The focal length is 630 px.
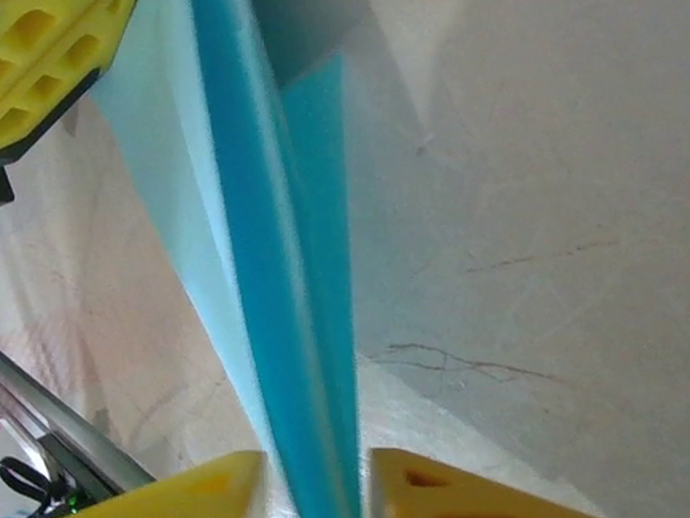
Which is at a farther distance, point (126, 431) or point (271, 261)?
point (126, 431)

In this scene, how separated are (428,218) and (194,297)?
0.08 m

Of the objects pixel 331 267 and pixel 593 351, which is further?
pixel 331 267

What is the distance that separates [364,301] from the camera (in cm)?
11.4

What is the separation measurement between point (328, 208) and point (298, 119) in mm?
16

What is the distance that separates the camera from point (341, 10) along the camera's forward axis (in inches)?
3.71

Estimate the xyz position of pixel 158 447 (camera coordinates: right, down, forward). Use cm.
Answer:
(-7.1, 7.1, 23.3)

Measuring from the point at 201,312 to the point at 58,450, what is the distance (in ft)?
0.88

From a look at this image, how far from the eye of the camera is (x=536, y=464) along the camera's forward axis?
0.10 m

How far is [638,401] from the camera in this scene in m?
0.08

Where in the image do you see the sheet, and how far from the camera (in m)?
[283, 264], 0.097 m

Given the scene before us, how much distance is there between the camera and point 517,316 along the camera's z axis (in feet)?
0.30

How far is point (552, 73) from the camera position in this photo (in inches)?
2.92

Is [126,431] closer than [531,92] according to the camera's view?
No

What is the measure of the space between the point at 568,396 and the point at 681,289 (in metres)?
0.02

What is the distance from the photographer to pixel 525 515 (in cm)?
7.2

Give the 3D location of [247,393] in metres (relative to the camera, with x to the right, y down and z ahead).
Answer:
(-0.025, 0.034, 0.160)

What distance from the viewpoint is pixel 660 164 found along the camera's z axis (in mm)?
69
